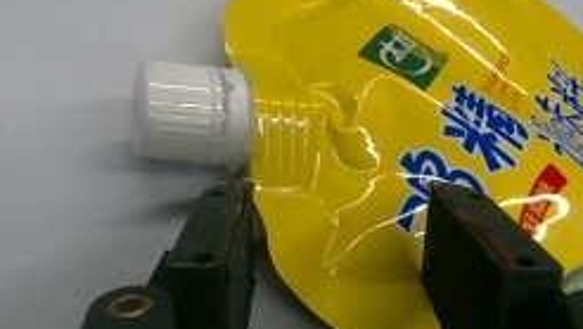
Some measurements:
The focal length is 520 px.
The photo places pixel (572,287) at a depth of 9.7 centimeters.
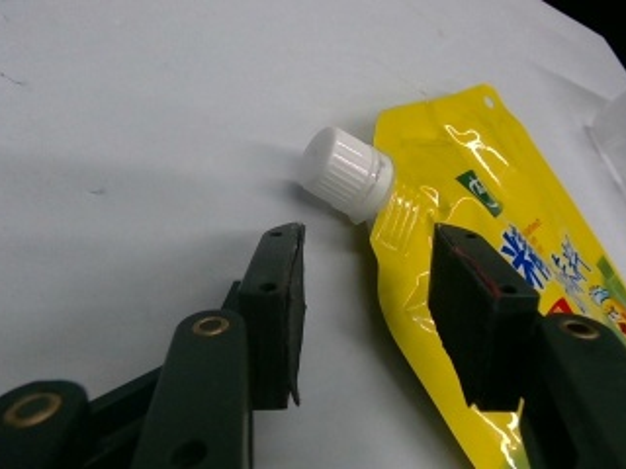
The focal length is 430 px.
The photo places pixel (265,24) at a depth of 16.6 centimeters.
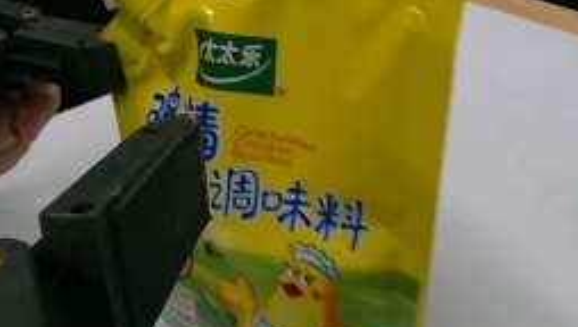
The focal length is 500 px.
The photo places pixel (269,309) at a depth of 17.9 centimeters.
